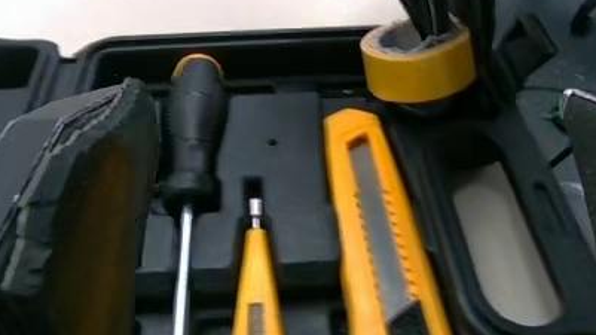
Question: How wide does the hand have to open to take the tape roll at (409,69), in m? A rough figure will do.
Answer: 0.04 m.

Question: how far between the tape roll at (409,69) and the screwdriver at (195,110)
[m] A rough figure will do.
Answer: 0.09 m.

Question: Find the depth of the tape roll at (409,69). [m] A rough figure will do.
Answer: 0.23 m.

